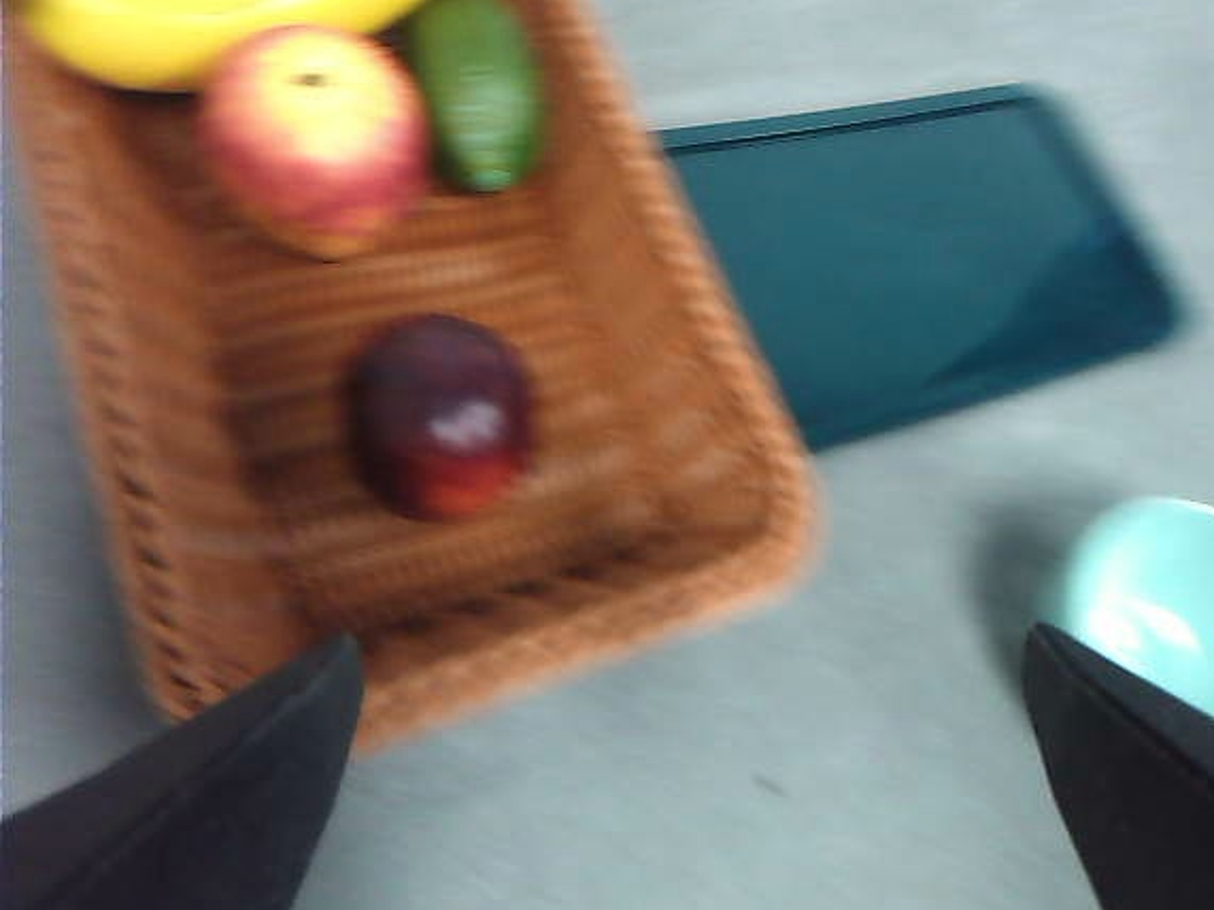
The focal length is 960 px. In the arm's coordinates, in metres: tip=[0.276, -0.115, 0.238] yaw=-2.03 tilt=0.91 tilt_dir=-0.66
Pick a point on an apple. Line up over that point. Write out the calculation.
Apple: pixel (313, 130)
Going straight down, the gripper lands at: (529, 853)
Gap right in the picture ≈ -0.093 m
Gap up in the picture ≈ 0.196 m
Picture right, in the arm's axes = (cos(yaw), sin(yaw)) = (cos(-2.03), sin(-2.03)) = (-0.443, -0.896)
Picture up, in the arm's axes = (-sin(yaw), cos(yaw)) = (0.896, -0.443)
Move = gap right × picture right + gap up × picture up = -0.093 × (-0.443, -0.896) + 0.196 × (0.896, -0.443) = (0.217, -0.004) m
Goal = tip + move = (0.276, -0.115) + (0.217, -0.004) = (0.493, -0.119) m
Length of the move = √(0.217² + (-0.004)²) = 0.217 m
Lined up already (within 0.02 m)? 0.217 ≥ 0.02, so no
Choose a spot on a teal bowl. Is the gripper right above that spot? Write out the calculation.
Teal bowl: pixel (1174, 587)
Going straight down, the gripper lands at: (529, 853)
Gap right in the picture ≈ 0.261 m
Gap up in the picture ≈ 0.110 m
Picture right, in the arm's axes = (cos(yaw), sin(yaw)) = (cos(-2.03), sin(-2.03)) = (-0.443, -0.896)
Picture up, in the arm's axes = (-sin(yaw), cos(yaw)) = (0.896, -0.443)
Move = gap right × picture right + gap up × picture up = 0.261 × (-0.443, -0.896) + 0.110 × (0.896, -0.443) = (-0.017, -0.283) m
Goal = tip + move = (0.276, -0.115) + (-0.017, -0.283) = (0.259, -0.398) m
Length of the move = √((-0.017)² + (-0.283)²) = 0.284 m
Lined up (within 0.02 m)? 0.284 ≥ 0.02, so no
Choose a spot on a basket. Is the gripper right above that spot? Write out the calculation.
Basket: pixel (660, 517)
Going straight down, the gripper lands at: (529, 853)
Gap right in the picture ≈ 0.036 m
Gap up in the picture ≈ 0.112 m
Picture right, in the arm's axes = (cos(yaw), sin(yaw)) = (cos(-2.03), sin(-2.03)) = (-0.443, -0.896)
Picture up, in the arm's axes = (-sin(yaw), cos(yaw)) = (0.896, -0.443)
Move = gap right × picture right + gap up × picture up = 0.036 × (-0.443, -0.896) + 0.112 × (0.896, -0.443) = (0.084, -0.082) m
Goal = tip + move = (0.276, -0.115) + (0.084, -0.082) = (0.360, -0.197) m
Length of the move = √(0.084² + (-0.082)²) = 0.117 m
Lined up (within 0.02 m)? 0.117 ≥ 0.02, so no
